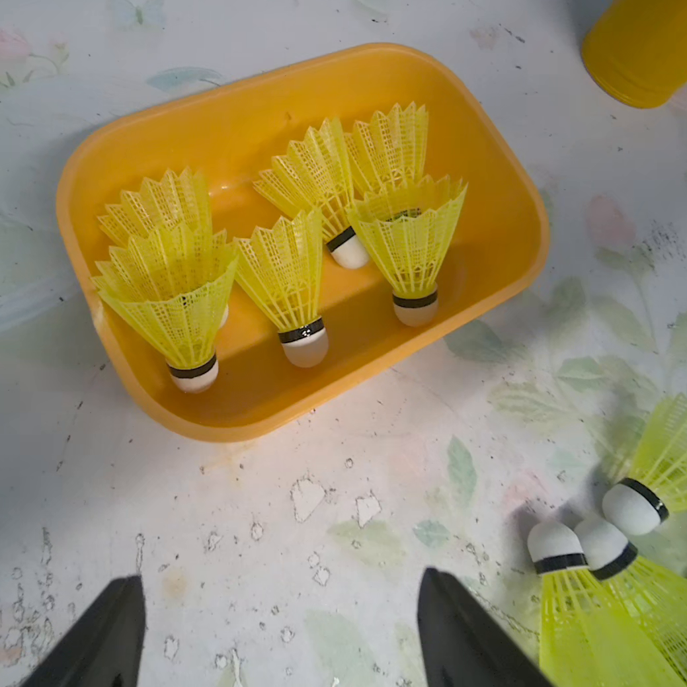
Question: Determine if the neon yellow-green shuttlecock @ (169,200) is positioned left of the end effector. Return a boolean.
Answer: true

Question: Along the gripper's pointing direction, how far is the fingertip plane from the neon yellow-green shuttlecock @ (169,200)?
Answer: about 17.0 centimeters

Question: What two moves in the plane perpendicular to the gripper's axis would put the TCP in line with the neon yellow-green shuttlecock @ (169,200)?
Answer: 5.7 centimeters to the left / 3.9 centimeters up

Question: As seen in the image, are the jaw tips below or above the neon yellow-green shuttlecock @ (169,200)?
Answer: below

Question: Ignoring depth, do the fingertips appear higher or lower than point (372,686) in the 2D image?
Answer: higher

